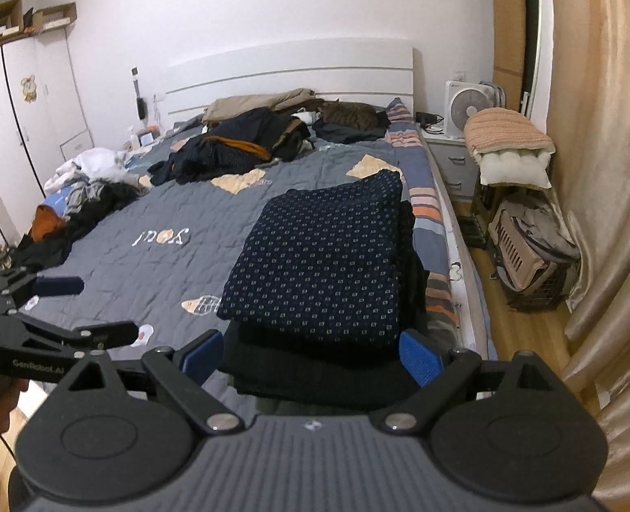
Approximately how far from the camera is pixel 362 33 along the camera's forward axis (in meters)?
1.425

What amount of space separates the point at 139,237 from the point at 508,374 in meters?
1.017

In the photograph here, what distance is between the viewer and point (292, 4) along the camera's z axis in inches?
53.72

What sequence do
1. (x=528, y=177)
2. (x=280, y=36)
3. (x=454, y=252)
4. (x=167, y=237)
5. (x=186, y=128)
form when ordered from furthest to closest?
(x=186, y=128) > (x=280, y=36) > (x=528, y=177) > (x=167, y=237) > (x=454, y=252)

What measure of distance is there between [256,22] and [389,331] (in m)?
1.995

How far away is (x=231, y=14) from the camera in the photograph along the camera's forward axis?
4.721 ft

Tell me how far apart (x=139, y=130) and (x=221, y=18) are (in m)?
1.168

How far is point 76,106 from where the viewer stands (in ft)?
6.269

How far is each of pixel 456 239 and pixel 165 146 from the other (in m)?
1.700

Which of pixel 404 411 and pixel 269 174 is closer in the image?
pixel 404 411

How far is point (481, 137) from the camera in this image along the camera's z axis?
1118 millimetres

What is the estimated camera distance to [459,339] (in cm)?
49.9

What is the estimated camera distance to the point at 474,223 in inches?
55.06

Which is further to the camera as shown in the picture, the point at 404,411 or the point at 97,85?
the point at 97,85

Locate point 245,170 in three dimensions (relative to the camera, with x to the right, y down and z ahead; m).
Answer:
(-0.276, -0.340, 1.146)

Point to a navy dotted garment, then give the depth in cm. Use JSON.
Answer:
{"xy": [320, 257], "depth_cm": 33.9}

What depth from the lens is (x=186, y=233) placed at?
0.849 m

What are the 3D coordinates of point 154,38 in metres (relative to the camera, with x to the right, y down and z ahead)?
(-1.184, -1.618, 1.574)
